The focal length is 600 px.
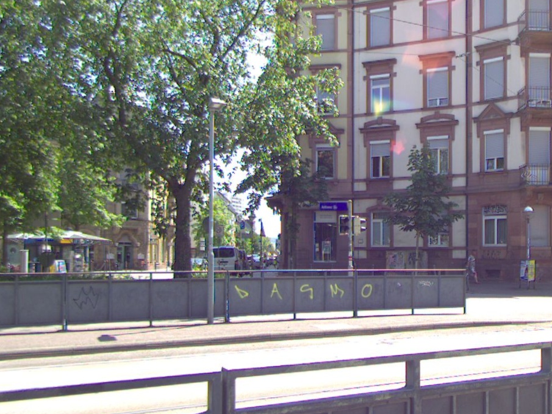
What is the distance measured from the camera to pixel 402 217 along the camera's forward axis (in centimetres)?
2771

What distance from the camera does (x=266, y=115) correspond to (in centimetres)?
1697

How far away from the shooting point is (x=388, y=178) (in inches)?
1303

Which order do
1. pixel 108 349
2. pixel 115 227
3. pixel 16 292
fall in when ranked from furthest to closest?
pixel 115 227 > pixel 16 292 > pixel 108 349

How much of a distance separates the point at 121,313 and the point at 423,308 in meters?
6.63

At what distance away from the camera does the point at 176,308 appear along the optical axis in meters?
11.6

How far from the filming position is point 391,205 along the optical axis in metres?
33.0

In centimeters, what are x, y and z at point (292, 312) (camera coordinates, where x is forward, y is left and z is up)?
(1249, -36, -211)

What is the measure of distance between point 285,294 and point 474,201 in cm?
2069

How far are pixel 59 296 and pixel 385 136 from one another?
2514 cm

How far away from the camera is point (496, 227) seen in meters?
30.0

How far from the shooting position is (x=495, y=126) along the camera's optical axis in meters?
29.8

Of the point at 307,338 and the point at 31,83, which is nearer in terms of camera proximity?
the point at 307,338

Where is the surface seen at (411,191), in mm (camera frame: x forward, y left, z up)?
(27293, -6288, 708)

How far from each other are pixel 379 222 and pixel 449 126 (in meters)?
6.39

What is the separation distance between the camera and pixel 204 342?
9560 mm

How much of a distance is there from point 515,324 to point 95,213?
155 feet

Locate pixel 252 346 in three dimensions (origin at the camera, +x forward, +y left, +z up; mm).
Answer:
(9328, 355, -2069)

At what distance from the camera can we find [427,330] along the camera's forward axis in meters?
10.9

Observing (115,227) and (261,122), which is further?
(115,227)

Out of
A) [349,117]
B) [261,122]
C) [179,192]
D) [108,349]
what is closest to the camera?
[108,349]

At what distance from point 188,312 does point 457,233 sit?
73.5 feet

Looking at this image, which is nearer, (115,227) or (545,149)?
(545,149)
